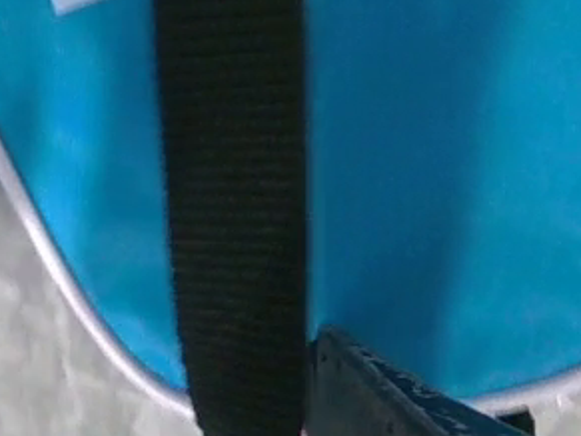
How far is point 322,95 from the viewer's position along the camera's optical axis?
12.6 cm

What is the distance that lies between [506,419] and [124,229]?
0.075 meters

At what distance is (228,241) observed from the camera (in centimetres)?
13.5

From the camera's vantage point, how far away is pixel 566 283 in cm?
13.8

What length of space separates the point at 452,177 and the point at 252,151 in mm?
29

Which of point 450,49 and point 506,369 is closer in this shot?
point 450,49

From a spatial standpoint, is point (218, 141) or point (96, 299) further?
point (96, 299)

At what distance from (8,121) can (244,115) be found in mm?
39

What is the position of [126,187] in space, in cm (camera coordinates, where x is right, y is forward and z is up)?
(-2.7, 13.7, 0.5)

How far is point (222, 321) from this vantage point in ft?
0.461

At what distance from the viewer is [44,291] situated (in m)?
0.172

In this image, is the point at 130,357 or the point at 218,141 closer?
the point at 218,141

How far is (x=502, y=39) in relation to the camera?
123 millimetres

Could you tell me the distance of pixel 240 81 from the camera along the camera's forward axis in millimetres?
124

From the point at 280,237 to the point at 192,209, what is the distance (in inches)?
0.56

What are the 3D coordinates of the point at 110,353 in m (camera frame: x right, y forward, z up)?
(-0.033, 0.155, -0.025)

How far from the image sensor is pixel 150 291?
5.77 inches

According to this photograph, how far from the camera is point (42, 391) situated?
0.185 meters

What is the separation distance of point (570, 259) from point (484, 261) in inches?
0.47

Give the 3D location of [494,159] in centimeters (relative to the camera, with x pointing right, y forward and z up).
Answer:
(2.8, 13.0, 0.8)
